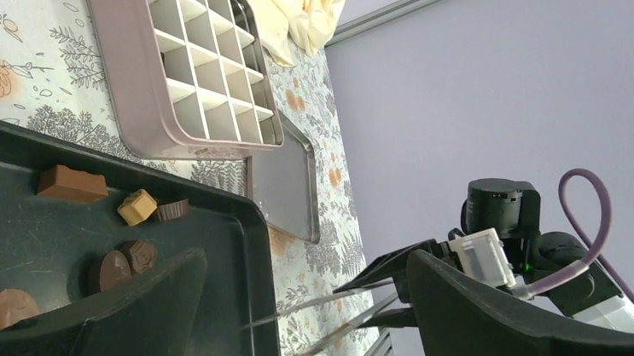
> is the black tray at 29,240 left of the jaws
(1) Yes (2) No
1
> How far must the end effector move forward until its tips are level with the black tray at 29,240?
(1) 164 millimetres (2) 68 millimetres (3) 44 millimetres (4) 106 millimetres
3
